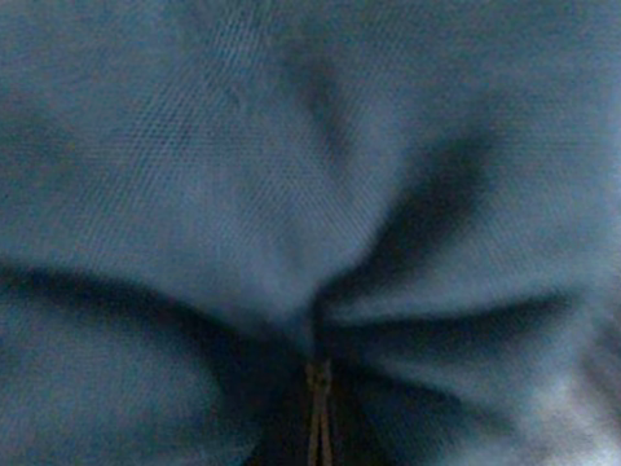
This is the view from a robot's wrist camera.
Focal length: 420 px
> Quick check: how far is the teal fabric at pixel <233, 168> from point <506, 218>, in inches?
Roughly 2 inches.
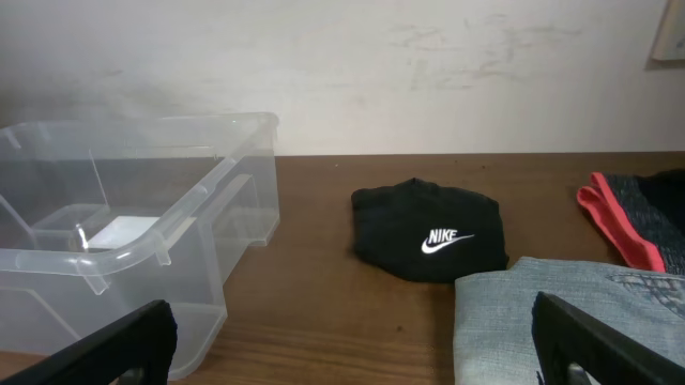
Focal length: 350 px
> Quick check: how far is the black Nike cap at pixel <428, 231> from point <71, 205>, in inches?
Roughly 19 inches.
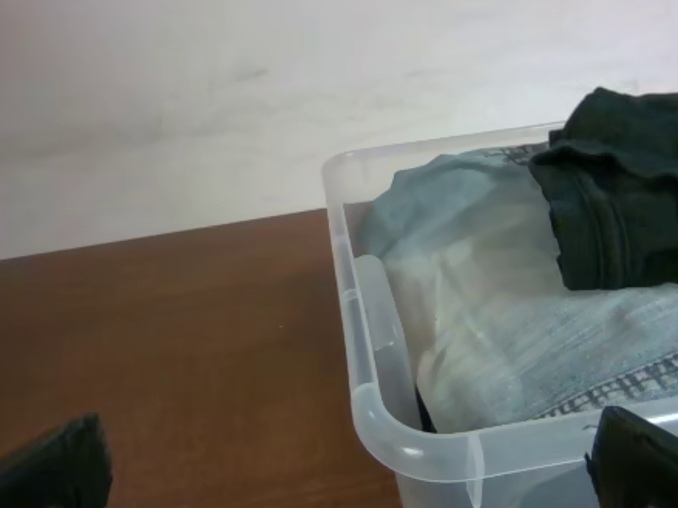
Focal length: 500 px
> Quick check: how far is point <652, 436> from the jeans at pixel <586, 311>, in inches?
Roughly 5 inches.
